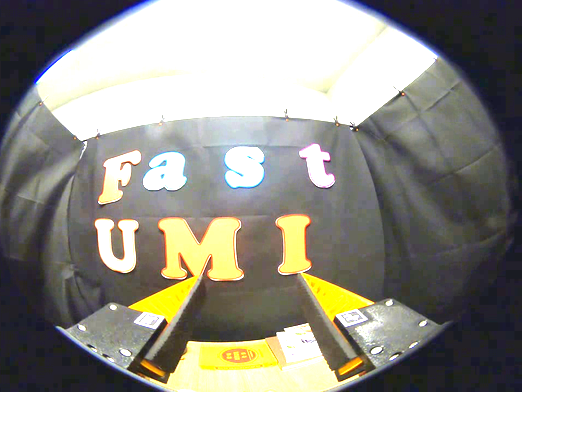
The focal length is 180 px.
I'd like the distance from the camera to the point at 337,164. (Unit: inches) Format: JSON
{"result_in": 38.8}
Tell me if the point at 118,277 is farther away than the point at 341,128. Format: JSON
{"result": false}
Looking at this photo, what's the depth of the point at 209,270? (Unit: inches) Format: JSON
{"result_in": 26.5}
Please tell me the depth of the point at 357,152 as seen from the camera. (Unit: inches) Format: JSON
{"result_in": 41.4}
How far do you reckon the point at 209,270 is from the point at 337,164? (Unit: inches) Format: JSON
{"result_in": 36.9}
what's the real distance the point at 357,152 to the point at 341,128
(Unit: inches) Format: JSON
{"result_in": 10.1}
